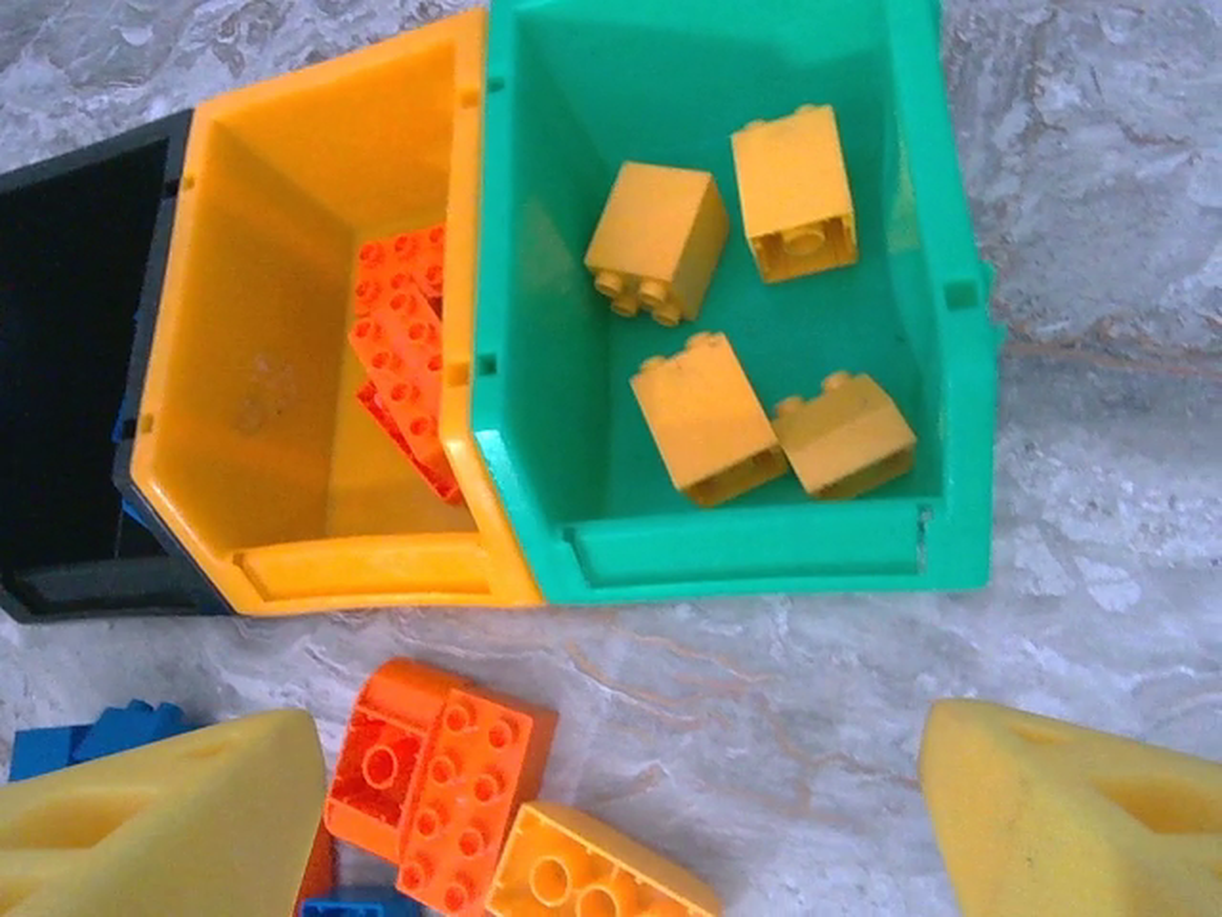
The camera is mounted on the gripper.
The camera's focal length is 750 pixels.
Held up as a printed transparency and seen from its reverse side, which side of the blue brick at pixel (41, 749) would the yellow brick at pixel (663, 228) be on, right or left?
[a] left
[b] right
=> [a]
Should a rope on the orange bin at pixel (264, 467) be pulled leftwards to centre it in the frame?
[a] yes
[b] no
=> [b]
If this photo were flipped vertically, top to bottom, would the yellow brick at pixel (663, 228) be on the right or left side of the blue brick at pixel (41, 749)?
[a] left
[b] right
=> [b]
